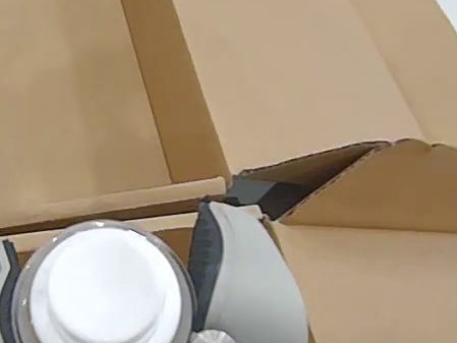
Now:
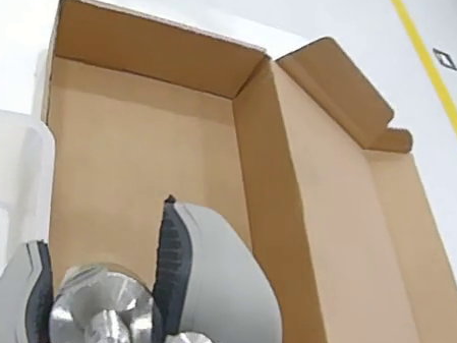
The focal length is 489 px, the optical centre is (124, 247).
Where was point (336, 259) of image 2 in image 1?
[240, 37]
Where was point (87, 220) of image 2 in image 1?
out of view
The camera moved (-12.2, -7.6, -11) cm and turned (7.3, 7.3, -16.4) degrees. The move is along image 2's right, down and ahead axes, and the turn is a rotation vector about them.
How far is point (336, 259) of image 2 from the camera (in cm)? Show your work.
Match in image 1: (240, 37)
Lens distortion: small
Corrected for the turn = (240, 37) rotated by (-7.3, -7.3, 16.4) degrees = (215, 141)
Shift in x = 215 - 336 = -121 px
Pixels from centre = 215 - 124 = 91 px
Depth = (focal length * move right - pixels from centre * move ahead) / shift = (489 * (-12.2) - 91 * (-11)) / (-121) = (-5965.8 - (-1001)) / (-121) = -4964.8 / (-121) = 41.0 cm
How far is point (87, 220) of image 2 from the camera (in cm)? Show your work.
Match in image 1: out of view, so can't triangulate
Depth by eye ~ 40.9 cm
